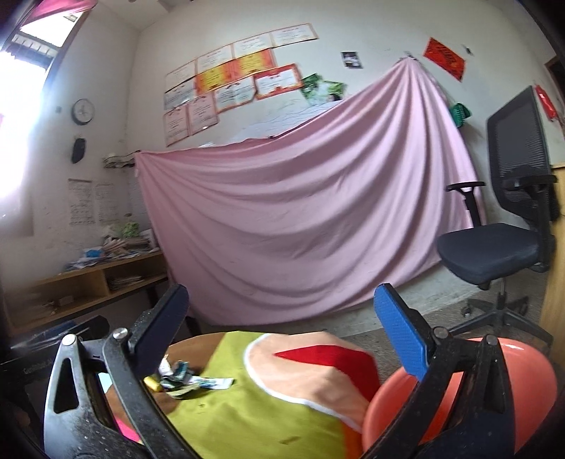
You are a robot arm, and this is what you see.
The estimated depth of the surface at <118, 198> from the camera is 48 inches.
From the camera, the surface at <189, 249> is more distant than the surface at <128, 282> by 9 inches.
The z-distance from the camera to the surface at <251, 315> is 43 inches.
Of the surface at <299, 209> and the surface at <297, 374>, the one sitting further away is the surface at <299, 209>.
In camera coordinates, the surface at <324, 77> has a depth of 41 inches.
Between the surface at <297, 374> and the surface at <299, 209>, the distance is 34 inches.
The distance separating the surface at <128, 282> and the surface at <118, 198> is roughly 27 inches.
